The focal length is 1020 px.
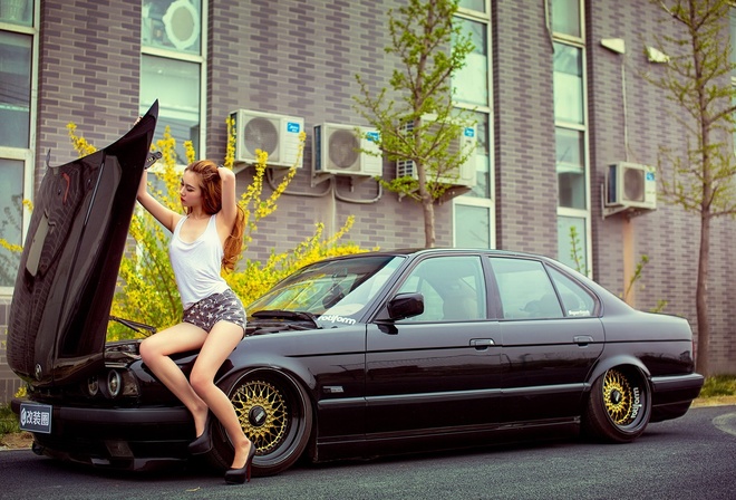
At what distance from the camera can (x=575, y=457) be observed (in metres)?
6.52

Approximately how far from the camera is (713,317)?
647 inches

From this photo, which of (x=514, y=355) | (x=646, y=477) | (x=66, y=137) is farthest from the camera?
(x=66, y=137)

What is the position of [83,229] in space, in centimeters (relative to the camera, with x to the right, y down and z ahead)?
(-152, -11, 541)

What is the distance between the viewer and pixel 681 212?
16.3m

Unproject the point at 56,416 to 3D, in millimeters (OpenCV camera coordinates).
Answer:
(-1689, 903, 5500)

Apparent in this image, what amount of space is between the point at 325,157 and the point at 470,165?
2.13m

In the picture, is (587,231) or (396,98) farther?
(587,231)

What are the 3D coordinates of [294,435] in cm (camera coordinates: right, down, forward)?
(-41, 105, 576)

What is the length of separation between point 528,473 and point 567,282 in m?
2.03

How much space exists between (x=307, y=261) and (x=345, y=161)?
8.71 feet

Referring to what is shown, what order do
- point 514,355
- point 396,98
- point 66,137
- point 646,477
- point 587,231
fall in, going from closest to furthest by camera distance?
point 646,477 → point 514,355 → point 66,137 → point 396,98 → point 587,231

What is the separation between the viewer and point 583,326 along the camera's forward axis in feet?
23.6

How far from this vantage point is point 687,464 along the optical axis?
6141 mm

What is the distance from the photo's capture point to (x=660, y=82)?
50.9 feet

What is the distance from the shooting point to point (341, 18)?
12.7 metres

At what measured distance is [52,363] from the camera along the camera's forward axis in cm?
543

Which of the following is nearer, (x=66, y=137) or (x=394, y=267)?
(x=394, y=267)

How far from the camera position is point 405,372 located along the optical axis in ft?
20.4

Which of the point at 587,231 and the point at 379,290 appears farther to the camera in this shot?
the point at 587,231

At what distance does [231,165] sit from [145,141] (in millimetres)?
5600

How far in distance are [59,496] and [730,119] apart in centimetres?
1171

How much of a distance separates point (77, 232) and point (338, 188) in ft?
23.5
